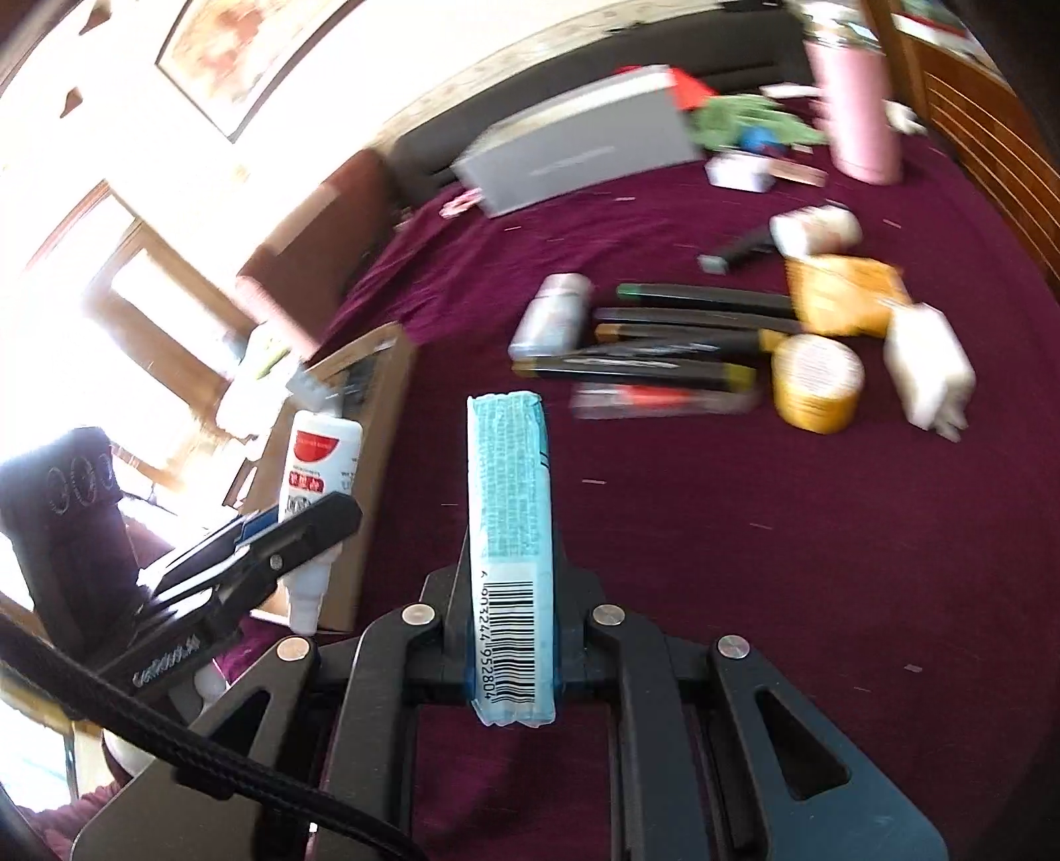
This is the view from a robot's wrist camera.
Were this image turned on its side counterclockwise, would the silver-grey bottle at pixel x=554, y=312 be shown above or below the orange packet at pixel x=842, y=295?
below
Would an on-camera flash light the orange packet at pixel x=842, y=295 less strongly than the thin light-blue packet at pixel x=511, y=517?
yes
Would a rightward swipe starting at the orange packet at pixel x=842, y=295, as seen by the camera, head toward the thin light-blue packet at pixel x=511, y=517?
no
